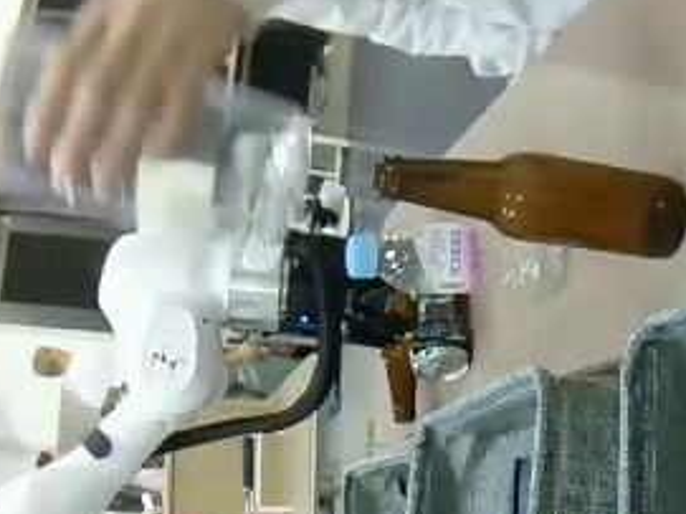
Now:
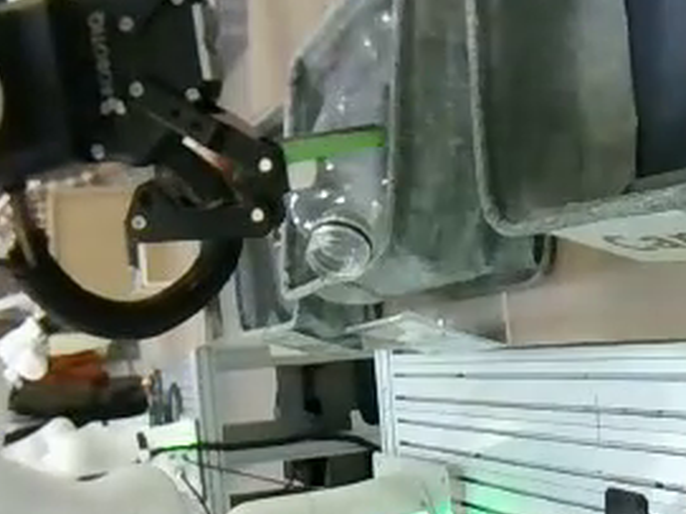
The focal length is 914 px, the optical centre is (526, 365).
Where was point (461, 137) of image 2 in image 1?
out of view
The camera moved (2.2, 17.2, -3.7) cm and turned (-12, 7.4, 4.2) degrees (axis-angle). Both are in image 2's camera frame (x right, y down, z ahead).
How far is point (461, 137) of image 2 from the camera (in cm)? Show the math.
Match in image 1: out of view, so can't triangulate
Estimated depth ~ 55.2 cm
